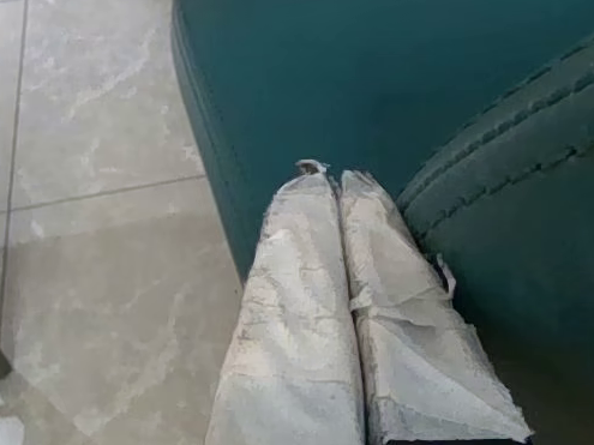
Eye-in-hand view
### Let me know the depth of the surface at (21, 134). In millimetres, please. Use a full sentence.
The surface at (21, 134) is at a depth of 1280 mm.

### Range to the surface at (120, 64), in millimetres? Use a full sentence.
The camera is separated from the surface at (120, 64) by 1404 mm.

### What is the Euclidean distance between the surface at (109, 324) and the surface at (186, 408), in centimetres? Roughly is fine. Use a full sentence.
The segment joining the surface at (109, 324) and the surface at (186, 408) has a length of 17 cm.

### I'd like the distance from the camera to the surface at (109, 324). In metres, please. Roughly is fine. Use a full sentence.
Looking through the camera, the surface at (109, 324) is about 1.02 m away.

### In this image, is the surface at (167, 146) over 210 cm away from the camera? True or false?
False.

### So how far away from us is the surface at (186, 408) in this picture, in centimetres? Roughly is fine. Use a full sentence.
The z-distance from the camera to the surface at (186, 408) is 93 cm.

